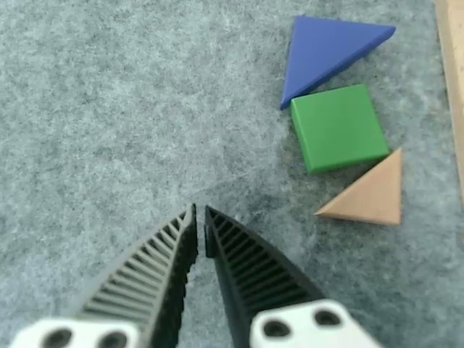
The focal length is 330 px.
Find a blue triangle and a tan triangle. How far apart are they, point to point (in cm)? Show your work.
Blue triangle: pixel (327, 51), depth ≈ 15.5 cm
Tan triangle: pixel (370, 199), depth ≈ 13.9 cm
Difference across the image ≈ 7.0 cm
Depth difference = 15.5 - 13.9 = 1.6 cm
Total distance = √(difference across the image² + depth difference²) = √(7.0² + 1.6²) = 7.2 cm
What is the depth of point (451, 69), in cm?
15.6
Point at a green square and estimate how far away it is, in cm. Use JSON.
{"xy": [338, 127], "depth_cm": 14.6}
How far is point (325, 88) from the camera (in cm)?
16.1
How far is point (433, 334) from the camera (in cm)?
13.5
